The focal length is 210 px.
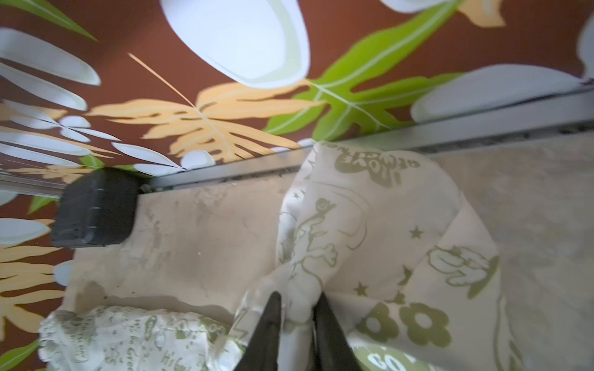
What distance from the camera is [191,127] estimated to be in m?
0.248

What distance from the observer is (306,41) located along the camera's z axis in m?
0.133

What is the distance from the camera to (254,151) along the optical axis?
0.307 m

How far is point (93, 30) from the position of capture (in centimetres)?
13.2

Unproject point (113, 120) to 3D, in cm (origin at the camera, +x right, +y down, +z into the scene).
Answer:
(-20.9, -7.0, 23.9)

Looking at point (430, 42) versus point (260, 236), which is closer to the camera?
point (430, 42)

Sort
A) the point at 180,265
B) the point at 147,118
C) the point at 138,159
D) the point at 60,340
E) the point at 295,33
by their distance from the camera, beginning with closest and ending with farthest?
1. the point at 295,33
2. the point at 147,118
3. the point at 180,265
4. the point at 138,159
5. the point at 60,340

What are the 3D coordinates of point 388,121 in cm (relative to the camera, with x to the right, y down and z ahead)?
(9.6, -6.1, 21.5)

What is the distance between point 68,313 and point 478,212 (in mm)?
701

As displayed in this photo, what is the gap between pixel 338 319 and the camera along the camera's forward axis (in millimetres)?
76

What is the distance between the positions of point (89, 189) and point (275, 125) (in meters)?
0.431

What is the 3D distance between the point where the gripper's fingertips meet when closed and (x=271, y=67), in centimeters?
14.6

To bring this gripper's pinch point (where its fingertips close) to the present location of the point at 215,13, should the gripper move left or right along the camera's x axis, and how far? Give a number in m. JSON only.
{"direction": "left", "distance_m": 0.046}

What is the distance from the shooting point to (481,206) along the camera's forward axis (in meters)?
0.161

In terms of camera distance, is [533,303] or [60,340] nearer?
[533,303]

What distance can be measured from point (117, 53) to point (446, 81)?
243mm

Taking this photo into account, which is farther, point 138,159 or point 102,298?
point 102,298

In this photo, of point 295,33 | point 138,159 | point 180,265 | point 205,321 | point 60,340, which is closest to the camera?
point 295,33

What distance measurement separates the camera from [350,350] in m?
0.063

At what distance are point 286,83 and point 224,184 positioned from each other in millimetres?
195

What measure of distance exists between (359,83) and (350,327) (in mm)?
155

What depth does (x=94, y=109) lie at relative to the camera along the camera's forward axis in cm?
22.0

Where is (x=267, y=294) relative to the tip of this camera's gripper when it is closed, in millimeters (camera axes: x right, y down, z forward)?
(-16, 5, 18)

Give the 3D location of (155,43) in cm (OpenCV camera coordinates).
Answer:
(-9.4, -8.8, 13.9)

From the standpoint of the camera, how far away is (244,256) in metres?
0.268

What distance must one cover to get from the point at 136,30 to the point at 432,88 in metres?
0.214

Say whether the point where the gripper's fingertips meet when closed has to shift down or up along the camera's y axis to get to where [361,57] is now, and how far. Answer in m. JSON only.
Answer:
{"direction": "up", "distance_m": 0.132}
